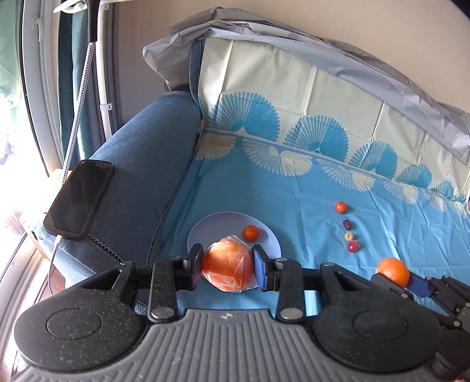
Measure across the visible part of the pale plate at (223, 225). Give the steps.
Actual span: about 18.6 cm
Edge pixels: (191, 230), (276, 236)
Span in the image = sqrt((276 - 191)^2 + (236 - 230)^2) = 85 px
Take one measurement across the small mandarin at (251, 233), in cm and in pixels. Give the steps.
Actual span: about 4.0 cm
Edge pixels: (243, 229), (259, 237)
Span in the image = sqrt((259 - 243)^2 + (237 - 229)^2) = 18 px
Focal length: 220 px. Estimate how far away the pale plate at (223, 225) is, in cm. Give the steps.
Depth = focal length * actual span / span in the image = 220 * 18.6 / 85 = 48.1 cm
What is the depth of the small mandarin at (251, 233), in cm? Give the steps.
Depth = focal length * actual span / span in the image = 220 * 4.0 / 18 = 48.9 cm
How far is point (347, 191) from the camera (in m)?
0.680
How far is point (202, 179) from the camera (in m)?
0.606
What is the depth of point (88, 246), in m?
0.243
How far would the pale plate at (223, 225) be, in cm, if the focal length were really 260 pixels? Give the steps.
Depth = focal length * actual span / span in the image = 260 * 18.6 / 85 = 56.9 cm
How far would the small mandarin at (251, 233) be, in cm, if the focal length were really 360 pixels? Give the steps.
Depth = focal length * actual span / span in the image = 360 * 4.0 / 18 = 80.0 cm
